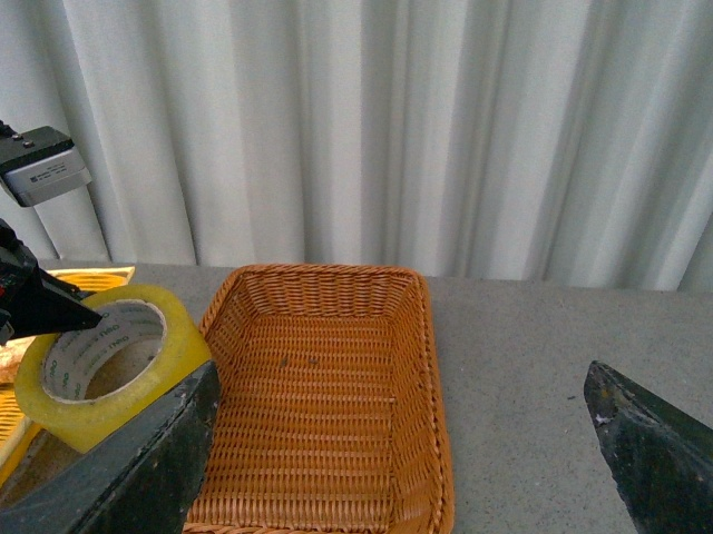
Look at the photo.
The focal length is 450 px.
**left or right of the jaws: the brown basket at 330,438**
left

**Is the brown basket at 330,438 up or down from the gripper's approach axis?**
down

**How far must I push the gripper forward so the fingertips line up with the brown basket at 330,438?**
19.8 cm

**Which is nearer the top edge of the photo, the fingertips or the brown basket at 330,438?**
the fingertips

